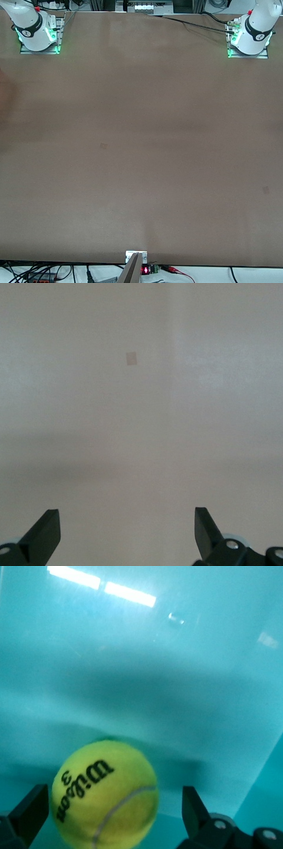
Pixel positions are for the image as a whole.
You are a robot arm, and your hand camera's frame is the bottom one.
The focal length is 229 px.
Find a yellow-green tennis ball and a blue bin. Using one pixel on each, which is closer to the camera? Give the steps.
Yellow-green tennis ball: pixel (104, 792), depth ≈ 12.6 cm
Blue bin: pixel (148, 671), depth ≈ 15.8 cm
Depths: 12.6 < 15.8
Closer to the camera: yellow-green tennis ball
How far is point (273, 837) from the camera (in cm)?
9.4
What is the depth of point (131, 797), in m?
0.13
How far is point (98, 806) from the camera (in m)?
0.12
